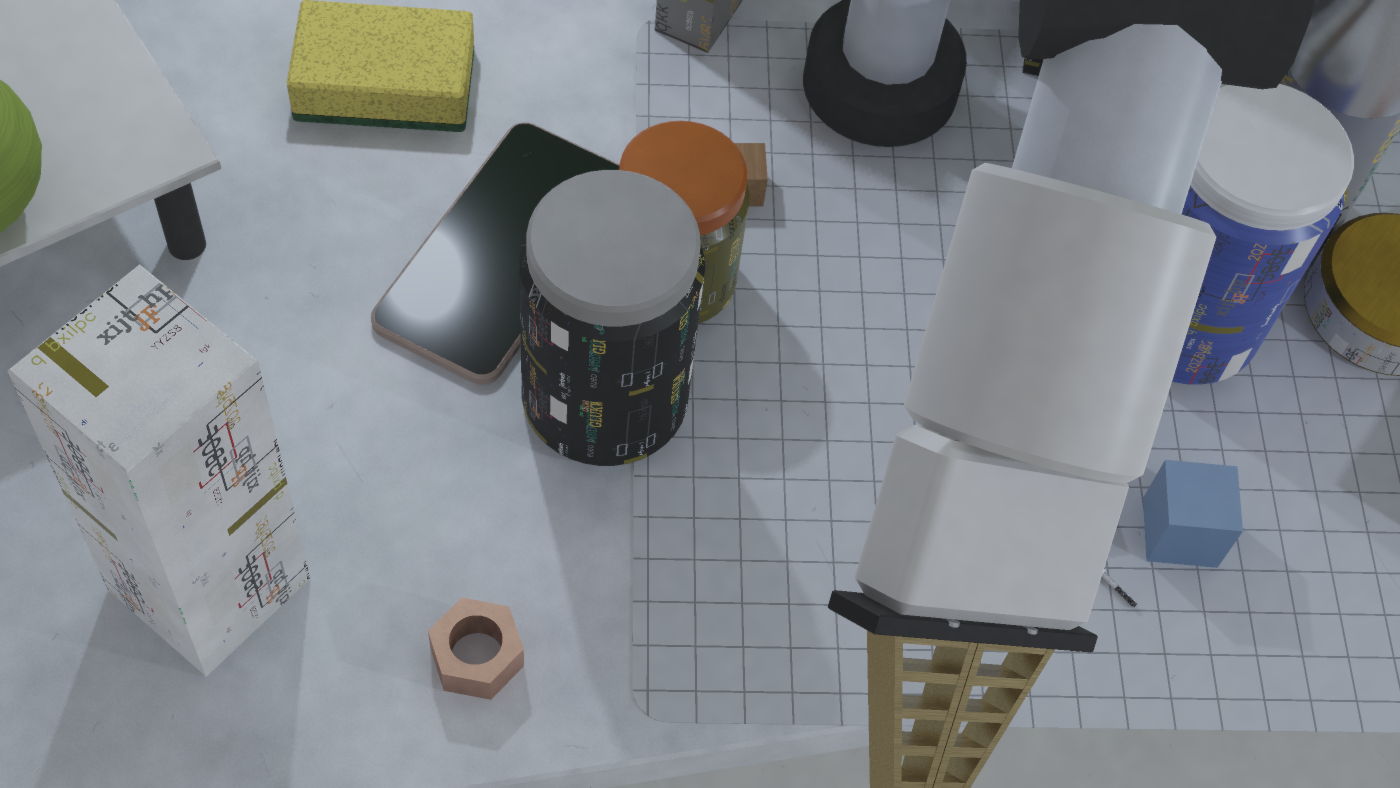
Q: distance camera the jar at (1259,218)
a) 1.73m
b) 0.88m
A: b)
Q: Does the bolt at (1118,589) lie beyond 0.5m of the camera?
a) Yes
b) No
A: a)
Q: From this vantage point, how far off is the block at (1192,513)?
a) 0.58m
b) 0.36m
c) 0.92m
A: c)
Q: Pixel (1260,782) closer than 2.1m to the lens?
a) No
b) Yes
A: b)
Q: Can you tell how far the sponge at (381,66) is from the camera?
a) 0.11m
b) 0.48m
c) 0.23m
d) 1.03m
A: d)
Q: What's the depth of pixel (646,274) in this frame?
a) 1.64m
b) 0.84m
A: b)
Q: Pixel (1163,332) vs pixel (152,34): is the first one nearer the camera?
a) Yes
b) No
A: a)
